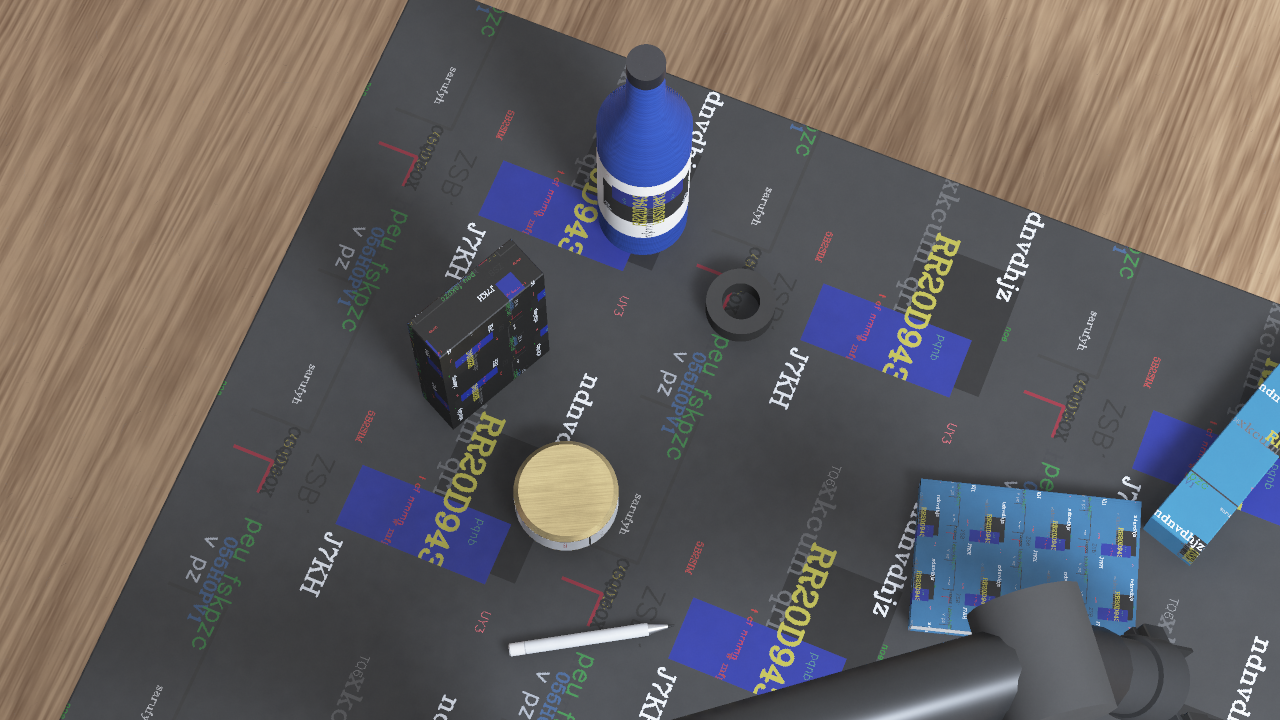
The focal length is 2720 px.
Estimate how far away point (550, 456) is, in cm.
220.2
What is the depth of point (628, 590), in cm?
220.3
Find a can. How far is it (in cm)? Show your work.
Pixel: (566, 495)
Endpoints: (566, 441), (566, 550)
Size in the image = 550 - 441 = 109 px
Physical size: about 8.9 cm
Distance = focal length * physical size / size in the image = 2720 * 8.9 / 109 = 222.1 cm
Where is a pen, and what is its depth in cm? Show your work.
Pixel: (585, 638)
Endpoints: (509, 650), (674, 625)
Size in the image = sqrt((674 - 509)^2 + (650 - 625)^2) = 167 px
Physical size: about 13.4 cm
Distance = focal length * physical size / size in the image = 2720 * 13.4 / 167 = 218.3 cm
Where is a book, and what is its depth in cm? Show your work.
Pixel: (1020, 551)
Endpoints: (914, 555), (1137, 572)
Size in the image = sqrt((1137 - 914)^2 + (572 - 555)^2) = 224 px
Physical size: about 18.0 cm
Distance = focal length * physical size / size in the image = 2720 * 18.0 / 224 = 218.6 cm
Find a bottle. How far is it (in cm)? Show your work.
Pixel: (643, 157)
Endpoints: (596, 149), (691, 149)
Size in the image = 691 - 596 = 95 px
Physical size: about 7.4 cm
Distance = focal length * physical size / size in the image = 2720 * 7.4 / 95 = 211.9 cm
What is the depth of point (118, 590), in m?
2.979
